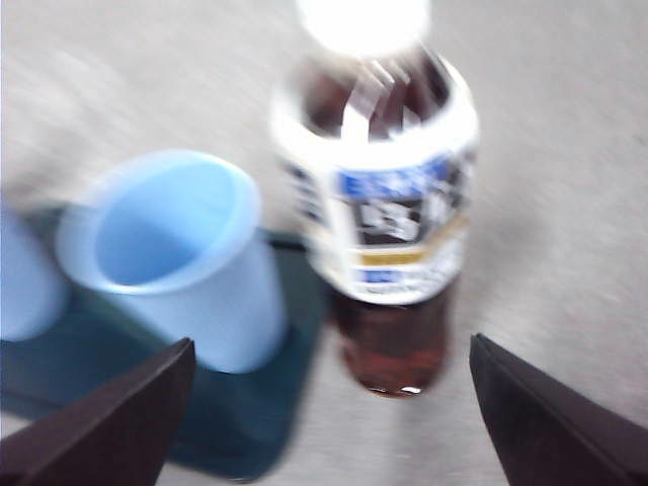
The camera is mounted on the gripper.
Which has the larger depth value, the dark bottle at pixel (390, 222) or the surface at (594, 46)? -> the surface at (594, 46)
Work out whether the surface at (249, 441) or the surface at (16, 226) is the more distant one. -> the surface at (16, 226)
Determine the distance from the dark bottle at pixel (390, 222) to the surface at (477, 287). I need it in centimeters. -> 16.9 centimeters
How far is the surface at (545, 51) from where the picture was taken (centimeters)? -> 44.0 centimeters
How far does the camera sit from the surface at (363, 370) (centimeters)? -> 24.3 centimeters
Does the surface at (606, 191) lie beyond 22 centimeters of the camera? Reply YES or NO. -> YES
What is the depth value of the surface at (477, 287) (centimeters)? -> 29.1 centimeters
